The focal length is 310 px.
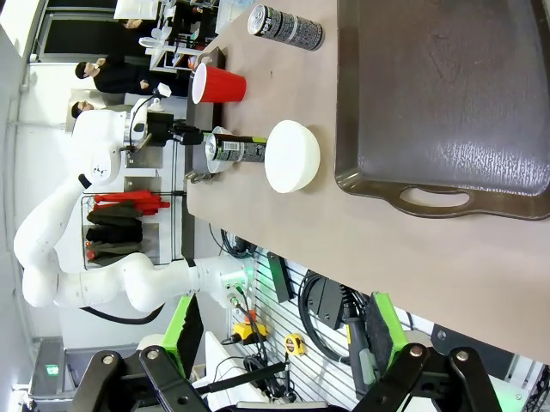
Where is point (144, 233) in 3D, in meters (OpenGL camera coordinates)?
(-1.752, -0.285, -3.914)

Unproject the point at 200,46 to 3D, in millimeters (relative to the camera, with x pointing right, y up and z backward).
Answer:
(-737, 1629, -2698)

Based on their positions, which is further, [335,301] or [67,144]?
[67,144]

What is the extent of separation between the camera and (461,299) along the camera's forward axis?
0.903 ft

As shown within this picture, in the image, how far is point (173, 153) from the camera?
3.948 meters

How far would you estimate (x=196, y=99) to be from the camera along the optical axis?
67.6cm

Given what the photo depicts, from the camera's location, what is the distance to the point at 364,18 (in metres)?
0.363

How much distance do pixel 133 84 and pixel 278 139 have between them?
3.031 metres

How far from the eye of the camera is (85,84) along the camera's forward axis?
3.147m

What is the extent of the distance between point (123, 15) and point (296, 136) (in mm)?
2499

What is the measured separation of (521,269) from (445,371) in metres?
0.218

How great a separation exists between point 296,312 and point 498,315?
59.7 cm

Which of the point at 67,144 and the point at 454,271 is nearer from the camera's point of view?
the point at 454,271

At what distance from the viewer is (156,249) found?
13.239 ft

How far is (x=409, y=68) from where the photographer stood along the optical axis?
313mm

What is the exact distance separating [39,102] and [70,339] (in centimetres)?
324.3

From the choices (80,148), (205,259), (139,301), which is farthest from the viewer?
(205,259)

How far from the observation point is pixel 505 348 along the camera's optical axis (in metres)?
0.225

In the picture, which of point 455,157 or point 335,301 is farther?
point 335,301

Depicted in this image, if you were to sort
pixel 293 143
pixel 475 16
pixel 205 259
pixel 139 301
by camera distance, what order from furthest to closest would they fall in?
pixel 205 259
pixel 139 301
pixel 293 143
pixel 475 16

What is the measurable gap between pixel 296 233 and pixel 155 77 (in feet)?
10.208

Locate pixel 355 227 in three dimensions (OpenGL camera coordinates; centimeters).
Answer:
(10.8, -2.1, -41.2)

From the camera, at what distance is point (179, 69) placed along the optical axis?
3.065 metres
